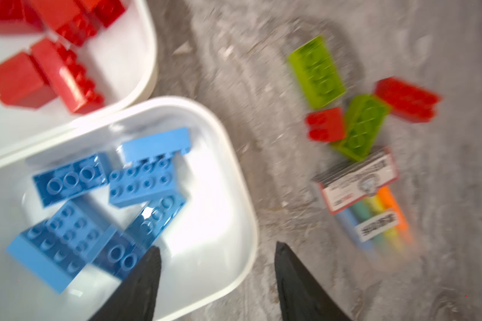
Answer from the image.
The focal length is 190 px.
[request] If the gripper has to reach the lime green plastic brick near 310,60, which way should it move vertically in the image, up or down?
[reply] up
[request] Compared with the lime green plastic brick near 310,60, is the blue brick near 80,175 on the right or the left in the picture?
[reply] left
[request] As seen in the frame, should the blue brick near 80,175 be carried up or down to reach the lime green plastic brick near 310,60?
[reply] up
